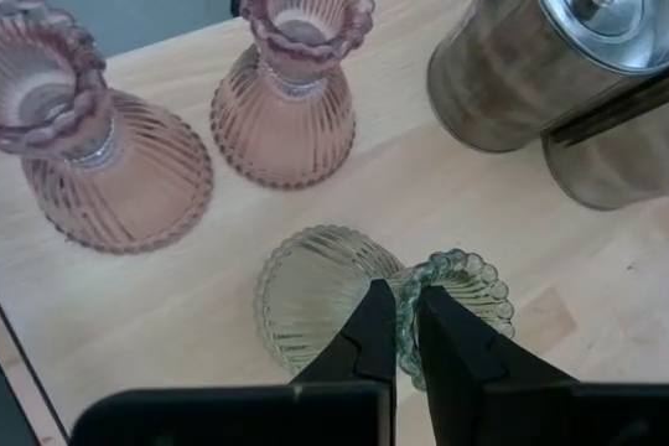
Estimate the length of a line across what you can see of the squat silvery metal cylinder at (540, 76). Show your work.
True size ≈ 9.9 cm
Edges: (429, 76), (649, 76)
Size in the image = 649 − 429 = 220 px
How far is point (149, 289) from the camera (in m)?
0.17
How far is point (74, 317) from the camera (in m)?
0.16
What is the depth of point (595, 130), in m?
0.20
